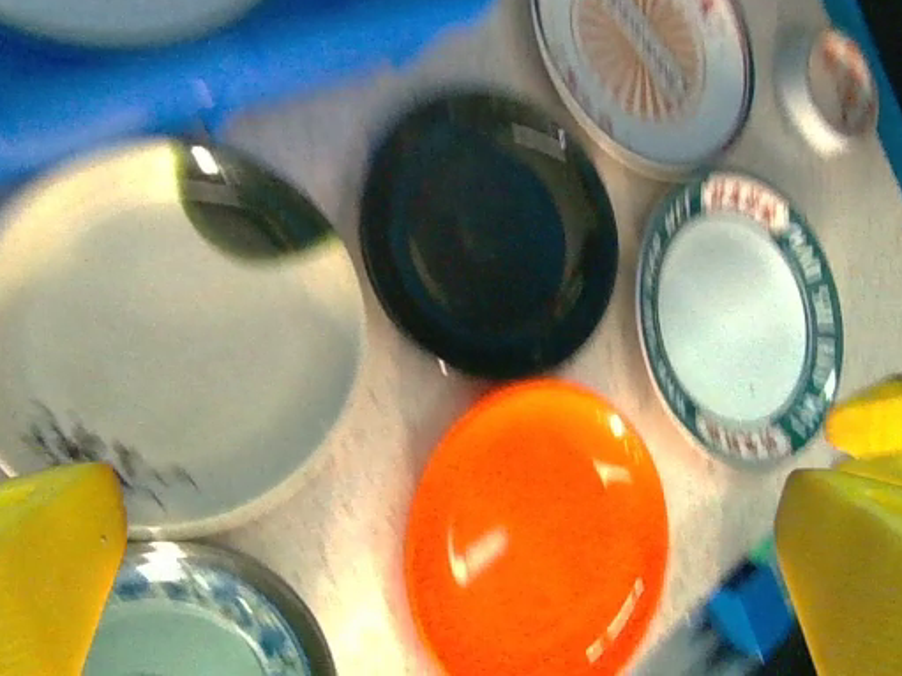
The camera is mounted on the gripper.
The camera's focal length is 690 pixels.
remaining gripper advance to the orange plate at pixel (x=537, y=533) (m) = 0.172
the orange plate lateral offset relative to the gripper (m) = right: 0.045
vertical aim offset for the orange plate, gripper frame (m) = down: 0.205
